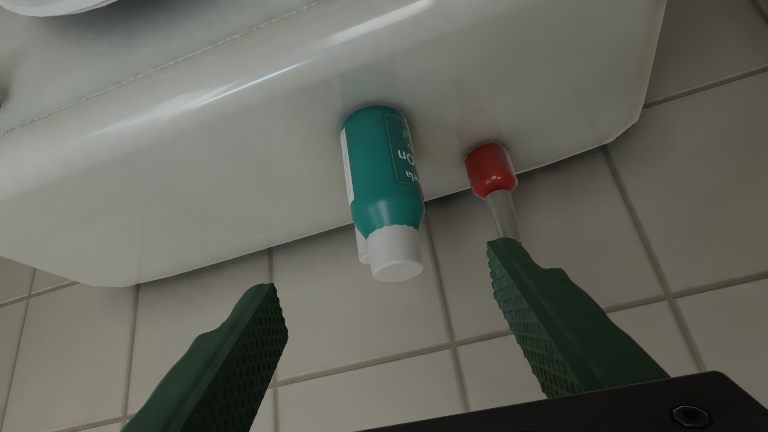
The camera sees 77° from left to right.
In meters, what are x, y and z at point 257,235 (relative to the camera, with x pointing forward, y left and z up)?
(0.406, 0.107, -0.016)

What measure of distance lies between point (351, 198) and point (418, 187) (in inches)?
1.48

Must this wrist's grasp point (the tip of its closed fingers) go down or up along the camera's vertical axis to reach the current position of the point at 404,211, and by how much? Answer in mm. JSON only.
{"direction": "up", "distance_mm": 31}

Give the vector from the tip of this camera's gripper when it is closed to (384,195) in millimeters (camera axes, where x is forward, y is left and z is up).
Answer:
(69, 0, 39)

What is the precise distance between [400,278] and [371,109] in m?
0.099

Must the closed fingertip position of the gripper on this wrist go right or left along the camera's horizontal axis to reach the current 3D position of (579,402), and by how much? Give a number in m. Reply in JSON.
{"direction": "right", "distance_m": 0.027}

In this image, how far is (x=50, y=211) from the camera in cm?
33.2

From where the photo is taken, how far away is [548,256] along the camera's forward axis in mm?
365

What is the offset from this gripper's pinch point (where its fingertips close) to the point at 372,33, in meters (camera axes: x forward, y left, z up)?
(0.061, 0.006, 0.121)

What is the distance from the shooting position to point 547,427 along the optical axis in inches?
2.55

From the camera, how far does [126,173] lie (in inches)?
12.11

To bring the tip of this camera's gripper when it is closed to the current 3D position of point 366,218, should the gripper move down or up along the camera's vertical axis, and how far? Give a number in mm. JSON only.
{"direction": "up", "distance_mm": 27}

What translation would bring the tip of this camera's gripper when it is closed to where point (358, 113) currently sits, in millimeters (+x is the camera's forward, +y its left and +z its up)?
(98, 15, 88)

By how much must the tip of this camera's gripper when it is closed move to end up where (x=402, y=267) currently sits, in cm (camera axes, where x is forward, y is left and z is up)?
(6.4, -0.9, 0.2)

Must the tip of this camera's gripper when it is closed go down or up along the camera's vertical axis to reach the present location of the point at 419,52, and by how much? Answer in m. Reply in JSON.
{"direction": "up", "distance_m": 0.115}

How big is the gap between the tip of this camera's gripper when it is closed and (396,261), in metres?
0.060

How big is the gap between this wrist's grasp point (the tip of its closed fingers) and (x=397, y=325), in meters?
0.207

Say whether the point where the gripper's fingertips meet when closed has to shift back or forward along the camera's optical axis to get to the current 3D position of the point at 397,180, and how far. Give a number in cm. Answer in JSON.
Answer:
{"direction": "forward", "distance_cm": 7.4}

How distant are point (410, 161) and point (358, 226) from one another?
0.155 feet

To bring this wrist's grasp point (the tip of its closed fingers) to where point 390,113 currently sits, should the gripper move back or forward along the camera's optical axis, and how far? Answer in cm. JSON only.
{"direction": "forward", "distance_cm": 9.8}
